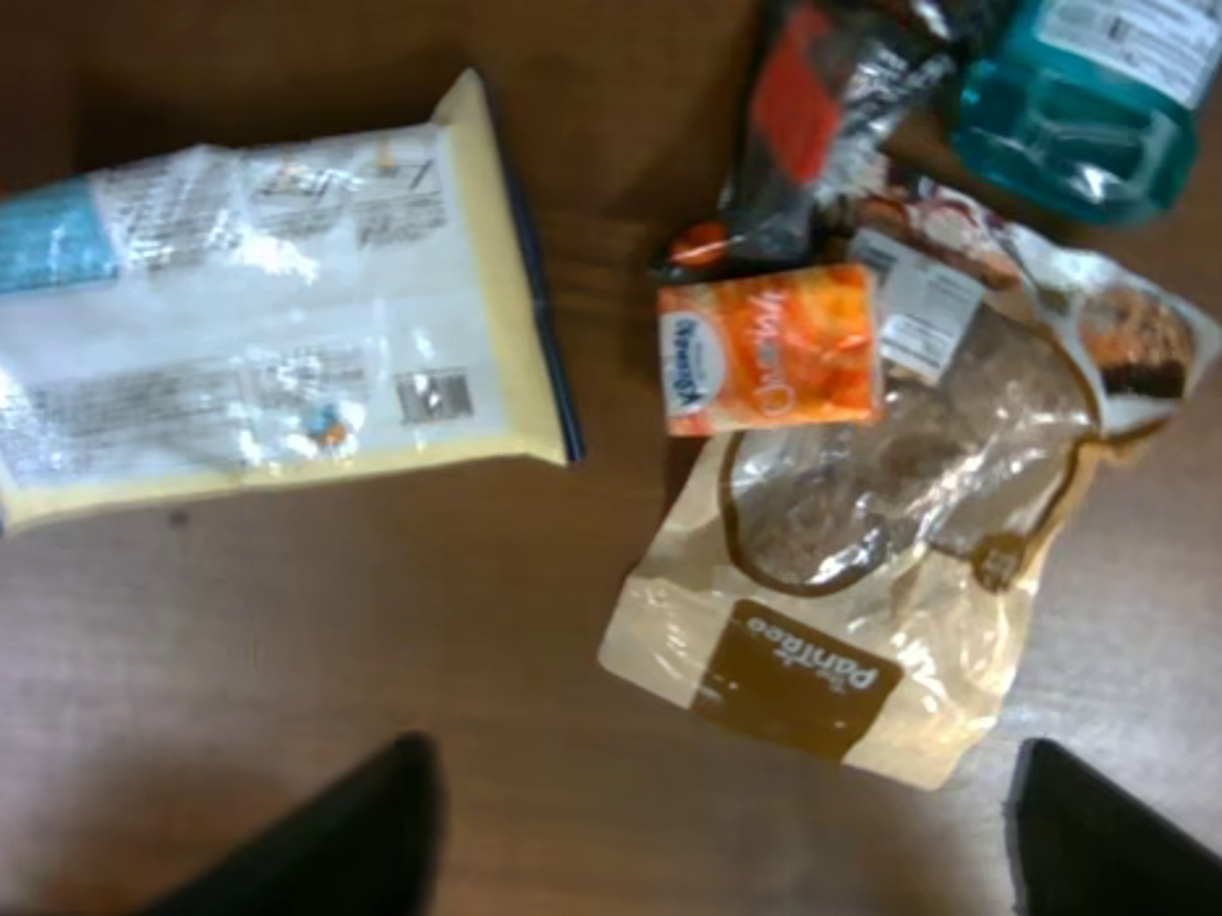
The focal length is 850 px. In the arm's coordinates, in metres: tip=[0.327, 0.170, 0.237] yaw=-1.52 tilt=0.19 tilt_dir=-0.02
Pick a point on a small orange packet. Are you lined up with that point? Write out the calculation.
Small orange packet: at (768, 338)
Going straight down, the gripper lands at: (718, 429)
Gap right in the image ≈ 0.017 m
Gap up in the image ≈ 0.031 m
Image right, in the arm's axes = (cos(yaw), sin(yaw)) = (cos(-1.52), sin(-1.52)) = (0.051, -0.999)
Image up, in the arm's axes = (-sin(yaw), cos(yaw)) = (0.999, 0.051)
Move = gap right · image right + gap up · image up = 0.017 · (0.051, -0.999) + 0.031 · (0.999, 0.051) = (0.032, -0.015) m
Goal = tip + move = (0.327, 0.170) + (0.032, -0.015) = (0.359, 0.155) m
Length of the move = √(0.032² + (-0.015)²) = 0.035 m
Lined up (within 0.02 m)? 0.035 ≥ 0.02, so no
